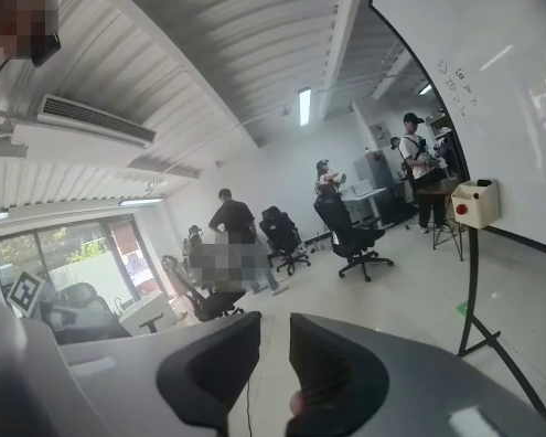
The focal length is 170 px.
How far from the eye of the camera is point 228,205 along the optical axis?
7.296 ft

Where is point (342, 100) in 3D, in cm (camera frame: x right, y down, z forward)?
(155.0, -269.9, 323.6)

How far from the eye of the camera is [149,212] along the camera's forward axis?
161.17 inches

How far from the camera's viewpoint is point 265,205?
4.020m

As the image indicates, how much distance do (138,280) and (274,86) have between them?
4.955m

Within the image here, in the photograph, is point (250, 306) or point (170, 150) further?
point (170, 150)

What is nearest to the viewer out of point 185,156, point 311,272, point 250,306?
point 250,306

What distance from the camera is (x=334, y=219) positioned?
1728 millimetres

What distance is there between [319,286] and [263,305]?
79.2cm

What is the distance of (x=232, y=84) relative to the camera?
6.174 feet

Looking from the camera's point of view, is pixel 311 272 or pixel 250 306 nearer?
pixel 250 306

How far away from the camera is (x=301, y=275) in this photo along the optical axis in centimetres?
250.7

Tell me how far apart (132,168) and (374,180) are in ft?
14.570

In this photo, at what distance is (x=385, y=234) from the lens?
258.2cm

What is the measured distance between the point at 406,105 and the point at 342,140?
2.082 meters

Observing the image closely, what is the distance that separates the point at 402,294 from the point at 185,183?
5.004 meters

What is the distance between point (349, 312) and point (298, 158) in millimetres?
3402

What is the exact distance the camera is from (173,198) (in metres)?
4.404

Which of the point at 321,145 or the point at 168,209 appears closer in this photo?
the point at 321,145

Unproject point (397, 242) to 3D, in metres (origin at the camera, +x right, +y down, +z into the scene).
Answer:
(1.849, 0.327, 2.107)

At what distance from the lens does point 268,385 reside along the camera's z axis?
0.848m

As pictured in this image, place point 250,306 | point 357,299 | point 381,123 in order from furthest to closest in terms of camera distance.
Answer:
point 381,123
point 250,306
point 357,299

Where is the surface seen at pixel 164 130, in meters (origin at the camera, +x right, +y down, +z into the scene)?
(-1.627, -1.346, 2.147)
